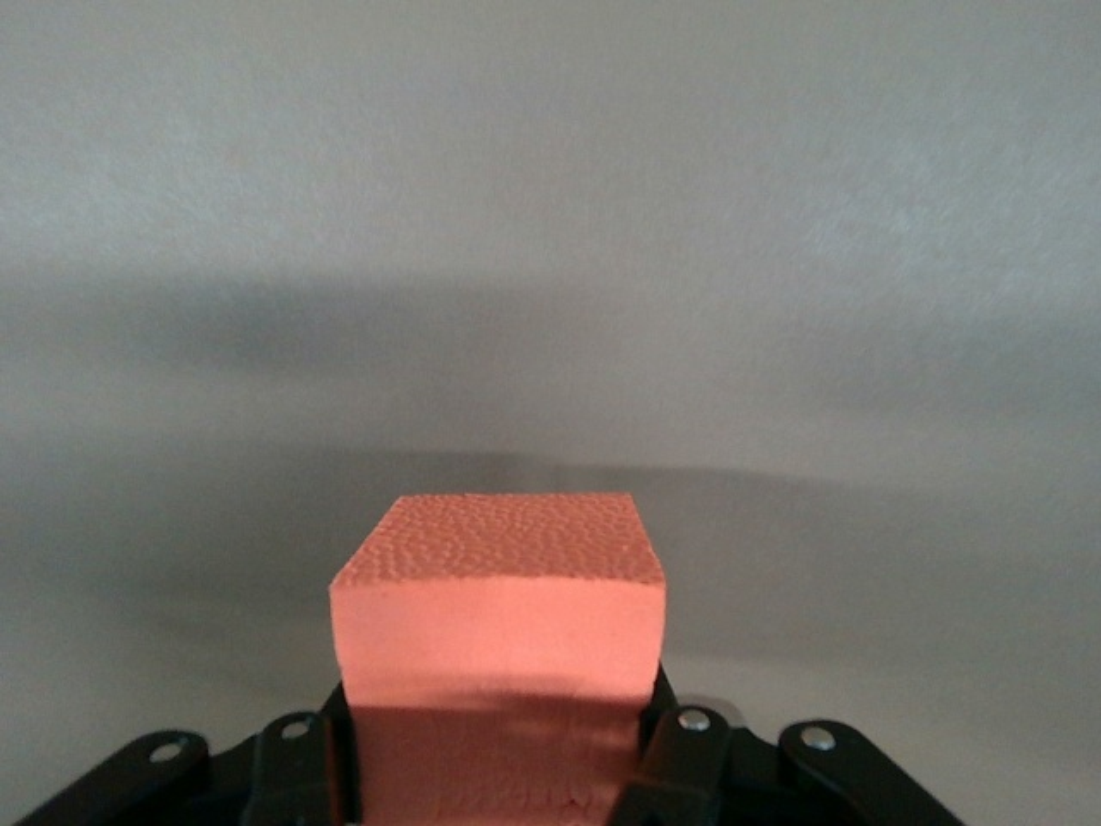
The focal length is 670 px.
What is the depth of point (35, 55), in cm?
21.1
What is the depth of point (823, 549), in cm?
22.6
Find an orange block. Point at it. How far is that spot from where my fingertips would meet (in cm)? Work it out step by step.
Where the fingertips would meet: pixel (511, 658), depth ≈ 16.4 cm
Orange block: pixel (499, 620), depth ≈ 12.5 cm
Forward = object depth − fingertip depth = 12.5 − 16.4 = -3.9 cm
Right of the fingertips ≈ 0.0 cm
Down from the fingertips ≈ -2.1 cm
Total distance = √(forward² + right² + down²) = √((-3.9)² + 0.0² + (-2.1)²) = 4.4 cm
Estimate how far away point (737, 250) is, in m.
0.211
